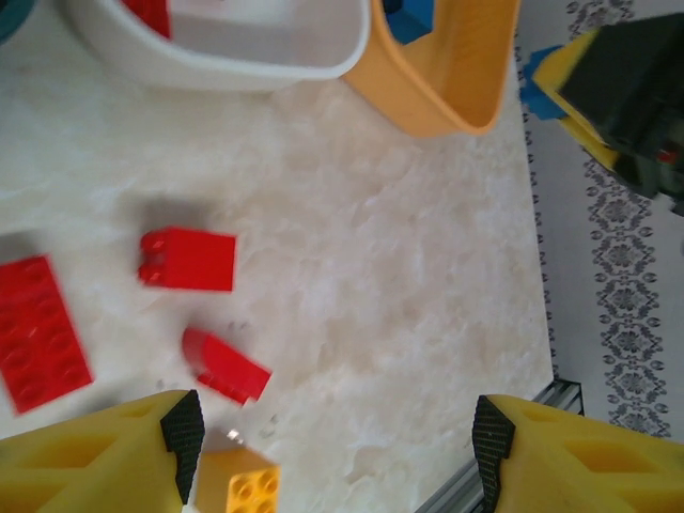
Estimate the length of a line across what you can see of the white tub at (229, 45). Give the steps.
True span ≈ 14.6 cm
Edges: (92, 45), (364, 45)
Apparent span = 364 − 92 = 272 px
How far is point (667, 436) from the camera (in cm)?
55.0
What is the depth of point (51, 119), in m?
0.202
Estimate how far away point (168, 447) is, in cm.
7.7
